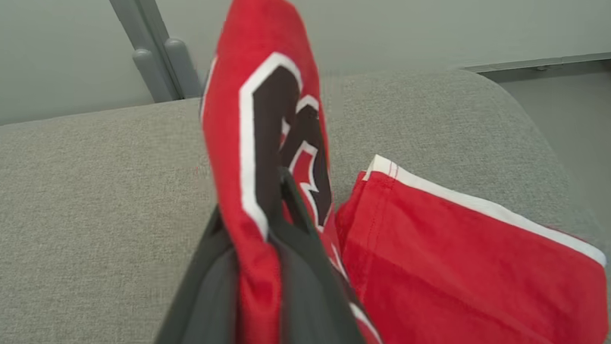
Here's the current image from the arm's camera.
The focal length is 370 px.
(1) How much distance separates the camera from the spot at pixel <430, 317>?
Solution: 20.3 centimetres
(2) How much distance separates the camera from the spot at pixel <70, 264>?
Solution: 26.7 centimetres
(3) How much distance separates the camera from the spot at pixel <63, 4>?
Solution: 51.3 centimetres
(4) How much distance separates the camera from the spot at pixel <28, 1>?
Solution: 49.7 centimetres
(5) How much distance separates the camera from the spot at pixel <515, 225>?
Solution: 23.9 centimetres
(6) How much distance separates the camera from the spot at pixel <580, 329>?
Solution: 20.5 centimetres
